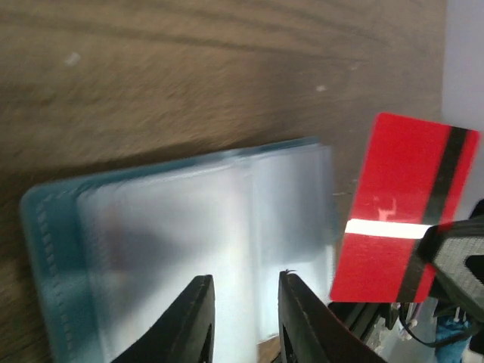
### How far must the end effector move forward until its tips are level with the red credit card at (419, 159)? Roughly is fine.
5 cm

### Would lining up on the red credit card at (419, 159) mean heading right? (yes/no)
Yes

